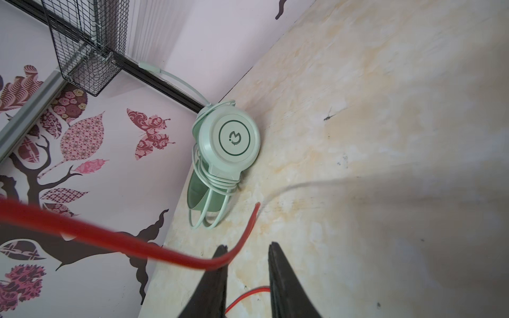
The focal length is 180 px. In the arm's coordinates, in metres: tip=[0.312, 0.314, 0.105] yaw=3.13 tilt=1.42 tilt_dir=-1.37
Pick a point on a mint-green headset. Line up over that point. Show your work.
Mint-green headset: pixel (228, 138)
Going straight down, the gripper lands at: (344, 282)
Gap right in the image: about -0.067 m
Gap up in the image: about 0.176 m
Image right, in the arm's axes = (cos(yaw), sin(yaw)) = (cos(3.13), sin(3.13)) = (-1.000, 0.012)
Image up, in the arm's axes = (-sin(yaw), cos(yaw)) = (-0.012, -1.000)
Move = gap right * image right + gap up * image up = -0.067 * (-1.000, 0.012) + 0.176 * (-0.012, -1.000) = (0.065, -0.177) m
New position = tip + move = (0.312, 0.314) + (0.065, -0.177) = (0.377, 0.137) m
Length of the move = sqrt(0.065^2 + (-0.177)^2) = 0.189 m
Lined up before moving (within 0.02 m)? 0.189 >= 0.02, so no
